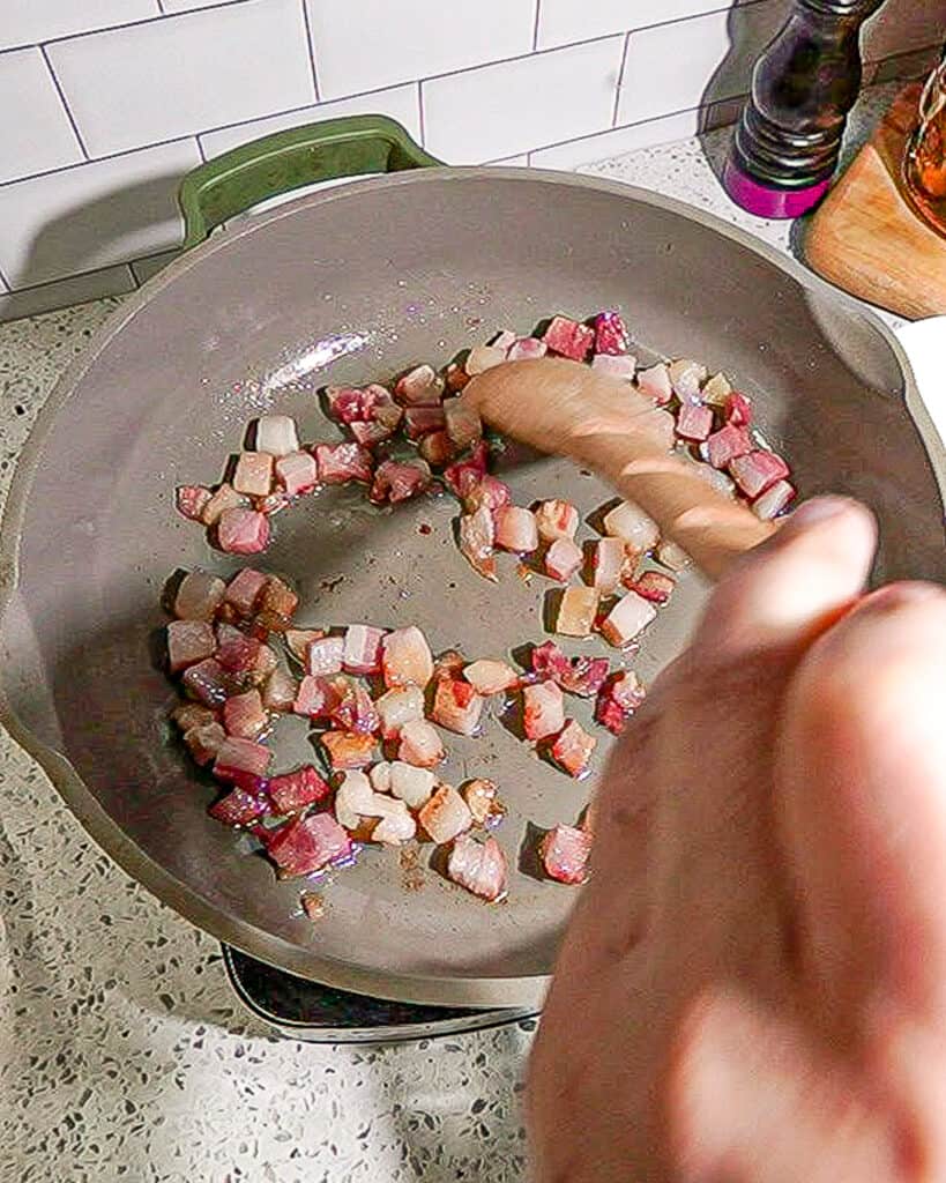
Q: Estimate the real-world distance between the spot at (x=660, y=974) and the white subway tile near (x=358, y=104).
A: 74.5cm
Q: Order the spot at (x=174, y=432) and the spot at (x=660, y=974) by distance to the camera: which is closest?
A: the spot at (x=660, y=974)
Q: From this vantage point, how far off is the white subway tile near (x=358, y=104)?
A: 118.2cm
